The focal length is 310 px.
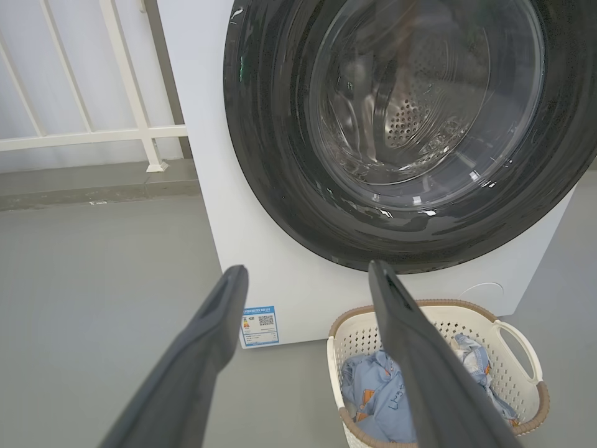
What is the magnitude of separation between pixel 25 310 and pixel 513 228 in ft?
3.431

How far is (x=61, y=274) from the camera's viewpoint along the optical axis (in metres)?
0.875

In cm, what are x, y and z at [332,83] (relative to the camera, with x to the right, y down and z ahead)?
(4.2, -17.3, 37.5)

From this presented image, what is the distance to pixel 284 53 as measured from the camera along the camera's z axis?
0.327 metres

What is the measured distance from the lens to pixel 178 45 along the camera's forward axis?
321 mm

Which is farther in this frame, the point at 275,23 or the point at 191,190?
the point at 191,190

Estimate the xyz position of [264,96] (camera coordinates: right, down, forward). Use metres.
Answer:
(-0.037, -0.141, 0.341)

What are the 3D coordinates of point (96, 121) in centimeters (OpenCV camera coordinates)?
(-75.5, -38.5, 117.2)

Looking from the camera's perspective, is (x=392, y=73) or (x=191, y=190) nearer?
(x=392, y=73)

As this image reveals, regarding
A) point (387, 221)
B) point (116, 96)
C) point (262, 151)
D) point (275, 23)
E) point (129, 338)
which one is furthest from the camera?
point (116, 96)

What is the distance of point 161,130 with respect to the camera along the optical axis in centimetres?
116.2

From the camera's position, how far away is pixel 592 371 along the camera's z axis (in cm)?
52.4

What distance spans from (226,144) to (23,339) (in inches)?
27.15

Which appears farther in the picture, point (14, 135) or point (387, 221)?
point (14, 135)

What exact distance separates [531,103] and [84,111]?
1341mm

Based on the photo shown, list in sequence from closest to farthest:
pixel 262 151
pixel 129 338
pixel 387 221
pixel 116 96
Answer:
pixel 262 151, pixel 387 221, pixel 129 338, pixel 116 96

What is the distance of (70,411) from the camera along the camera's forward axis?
1.787 ft

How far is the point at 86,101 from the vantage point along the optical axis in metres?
1.129

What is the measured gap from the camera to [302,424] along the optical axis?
50.1 cm

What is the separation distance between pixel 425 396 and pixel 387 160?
0.422m

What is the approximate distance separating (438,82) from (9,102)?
4.742ft

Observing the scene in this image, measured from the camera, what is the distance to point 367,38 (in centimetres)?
35.3

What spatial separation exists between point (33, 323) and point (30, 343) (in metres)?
0.067
